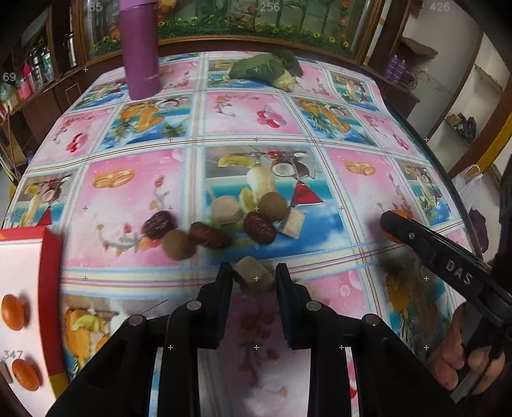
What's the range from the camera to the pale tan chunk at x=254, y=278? Approx. 108 millimeters.
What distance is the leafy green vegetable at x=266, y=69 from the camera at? Approx. 284 millimeters.
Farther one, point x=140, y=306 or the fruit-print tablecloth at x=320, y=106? The fruit-print tablecloth at x=320, y=106.
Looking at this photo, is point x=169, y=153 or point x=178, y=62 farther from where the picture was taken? Point x=178, y=62.
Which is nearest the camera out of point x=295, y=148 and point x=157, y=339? Point x=157, y=339.
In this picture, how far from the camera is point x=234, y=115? Approx. 238 millimeters.
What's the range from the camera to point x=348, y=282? Approx. 145 millimeters.
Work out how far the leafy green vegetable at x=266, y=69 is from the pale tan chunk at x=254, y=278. Approx. 350 millimeters.
